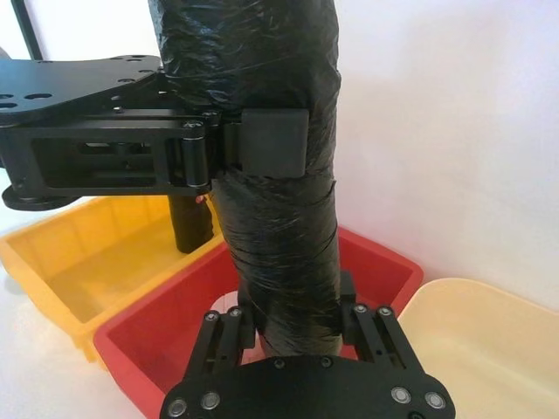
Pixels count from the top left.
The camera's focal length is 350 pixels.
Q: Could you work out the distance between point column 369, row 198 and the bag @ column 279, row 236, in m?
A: about 0.26 m
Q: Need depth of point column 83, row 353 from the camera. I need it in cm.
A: about 33 cm
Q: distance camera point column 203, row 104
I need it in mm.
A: about 98 mm
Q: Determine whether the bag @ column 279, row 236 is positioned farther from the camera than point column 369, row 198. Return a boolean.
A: false
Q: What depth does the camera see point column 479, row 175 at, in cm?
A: about 29 cm
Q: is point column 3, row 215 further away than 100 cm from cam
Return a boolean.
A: false
